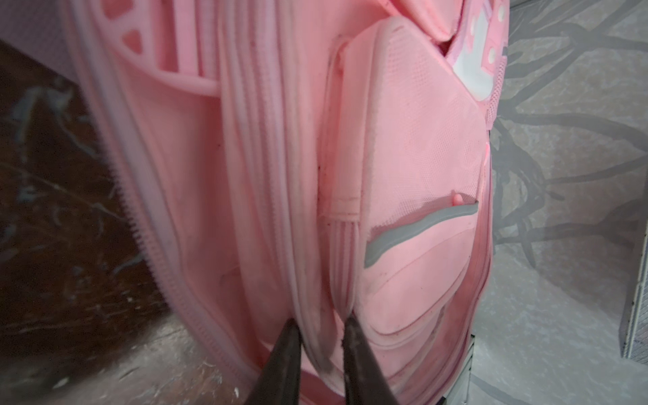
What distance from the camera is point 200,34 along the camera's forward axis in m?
0.062

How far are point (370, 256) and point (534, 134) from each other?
59.2 cm

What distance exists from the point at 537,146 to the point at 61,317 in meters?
0.691

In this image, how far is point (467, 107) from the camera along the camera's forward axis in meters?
0.156

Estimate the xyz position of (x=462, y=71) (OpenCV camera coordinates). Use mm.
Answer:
(93, -81, 150)

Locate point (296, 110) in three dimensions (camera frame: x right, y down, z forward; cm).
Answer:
(-0.8, -2.6, 6.9)

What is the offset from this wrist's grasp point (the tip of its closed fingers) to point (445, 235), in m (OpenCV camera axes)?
(0.086, -0.028, 0.065)

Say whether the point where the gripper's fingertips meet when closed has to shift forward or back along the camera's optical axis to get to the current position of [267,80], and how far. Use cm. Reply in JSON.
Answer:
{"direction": "back", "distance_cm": 3.2}

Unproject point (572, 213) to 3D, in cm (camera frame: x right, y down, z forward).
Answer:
(48.9, 2.2, 44.1)

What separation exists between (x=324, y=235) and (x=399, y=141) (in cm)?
5.5

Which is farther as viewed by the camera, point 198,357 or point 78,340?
point 198,357

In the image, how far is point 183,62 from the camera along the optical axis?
2.50 inches

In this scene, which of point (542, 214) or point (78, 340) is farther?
point (542, 214)

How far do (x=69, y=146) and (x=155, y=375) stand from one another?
0.300 ft

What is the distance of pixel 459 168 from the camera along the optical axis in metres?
0.166

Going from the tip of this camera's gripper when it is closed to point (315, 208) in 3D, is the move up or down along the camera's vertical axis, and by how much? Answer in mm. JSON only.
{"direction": "up", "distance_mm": 48}

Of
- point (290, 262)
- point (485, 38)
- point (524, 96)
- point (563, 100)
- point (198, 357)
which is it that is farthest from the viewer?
point (524, 96)

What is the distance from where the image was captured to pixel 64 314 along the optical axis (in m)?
0.078

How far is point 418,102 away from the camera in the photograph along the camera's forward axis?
108 mm

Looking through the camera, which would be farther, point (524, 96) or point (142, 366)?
point (524, 96)

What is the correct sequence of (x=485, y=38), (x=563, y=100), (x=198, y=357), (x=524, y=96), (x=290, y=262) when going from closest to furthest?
1. (x=290, y=262)
2. (x=198, y=357)
3. (x=485, y=38)
4. (x=563, y=100)
5. (x=524, y=96)

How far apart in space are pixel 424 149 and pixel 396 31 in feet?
0.195

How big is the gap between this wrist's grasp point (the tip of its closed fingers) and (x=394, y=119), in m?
0.089

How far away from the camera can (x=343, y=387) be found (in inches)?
3.94

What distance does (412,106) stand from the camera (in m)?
0.105

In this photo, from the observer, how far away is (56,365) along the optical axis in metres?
0.078

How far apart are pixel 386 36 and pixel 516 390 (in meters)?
0.735
